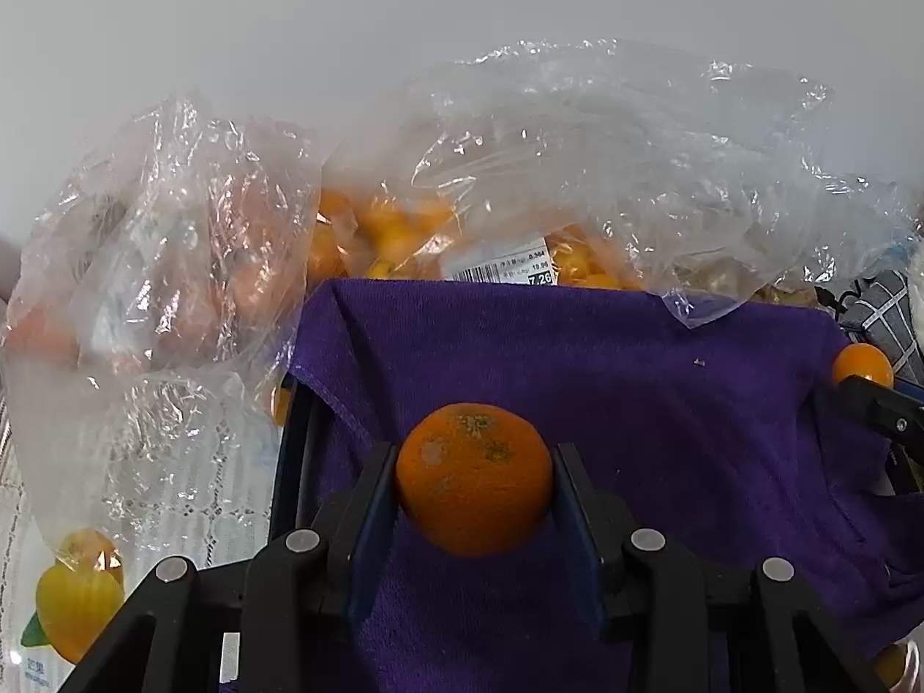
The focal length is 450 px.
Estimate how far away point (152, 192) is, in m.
0.16
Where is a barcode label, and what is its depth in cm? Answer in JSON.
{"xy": [515, 263], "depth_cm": 22.5}
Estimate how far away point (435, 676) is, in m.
0.12
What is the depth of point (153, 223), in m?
0.16
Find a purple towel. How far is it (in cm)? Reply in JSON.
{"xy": [474, 672], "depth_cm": 12.4}
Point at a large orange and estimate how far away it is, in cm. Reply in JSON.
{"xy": [474, 474], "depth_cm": 9.8}
